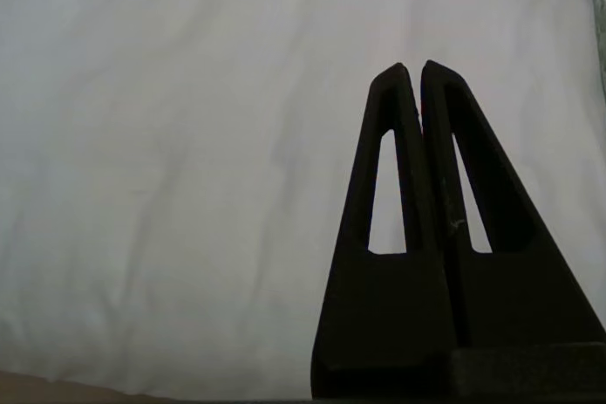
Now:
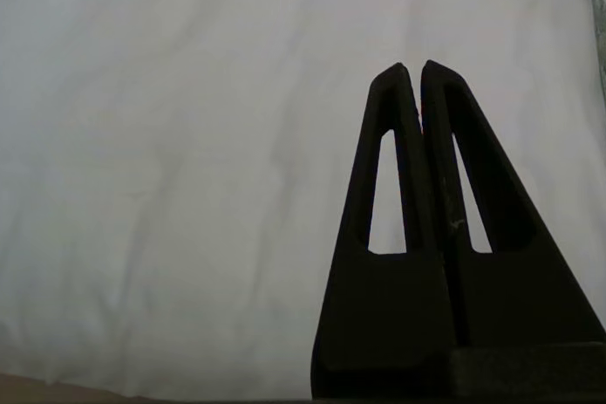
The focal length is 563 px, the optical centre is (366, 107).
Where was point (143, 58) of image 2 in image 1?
[145, 56]
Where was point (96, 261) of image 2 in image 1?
[98, 258]
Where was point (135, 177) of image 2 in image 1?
[137, 175]
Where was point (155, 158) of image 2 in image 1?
[157, 156]
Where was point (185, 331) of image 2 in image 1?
[186, 328]
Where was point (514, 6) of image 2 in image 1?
[515, 6]
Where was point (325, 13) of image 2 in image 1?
[327, 12]
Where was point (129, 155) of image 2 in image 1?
[131, 153]
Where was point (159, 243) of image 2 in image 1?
[160, 241]
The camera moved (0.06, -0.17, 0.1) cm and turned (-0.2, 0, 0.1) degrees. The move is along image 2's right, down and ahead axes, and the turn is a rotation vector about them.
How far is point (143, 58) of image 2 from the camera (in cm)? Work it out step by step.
Same point in image 1: (145, 56)
Lens distortion: small
Corrected for the turn = (145, 56) rotated by (0.2, 0, -0.1) degrees = (145, 54)
Disparity in y = 54 - 58 = -4 px, too small to triangulate
Depth by eye ≈ 33.6 cm
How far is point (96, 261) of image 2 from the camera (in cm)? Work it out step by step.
Same point in image 1: (98, 258)
Lens distortion: small
Corrected for the turn = (98, 258) rotated by (0.2, 0, -0.1) degrees = (99, 256)
Disparity in y = 256 - 261 = -5 px, too small to triangulate
Depth by eye ≈ 28.7 cm
